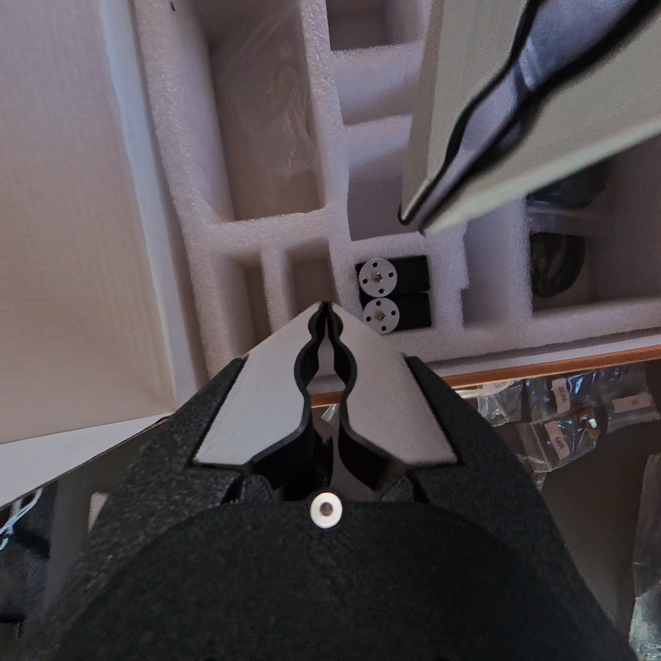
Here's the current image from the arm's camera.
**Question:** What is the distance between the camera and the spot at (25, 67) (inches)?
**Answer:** I'd say 4.5 inches.

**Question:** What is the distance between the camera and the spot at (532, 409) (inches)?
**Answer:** I'd say 8.6 inches.

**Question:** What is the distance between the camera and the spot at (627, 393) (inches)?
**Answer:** I'd say 8.6 inches.

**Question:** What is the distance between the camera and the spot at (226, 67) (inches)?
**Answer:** I'd say 7.3 inches.

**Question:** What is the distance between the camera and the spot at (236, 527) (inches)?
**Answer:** I'd say 1.9 inches.

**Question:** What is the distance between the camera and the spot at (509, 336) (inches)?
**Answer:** I'd say 5.9 inches.

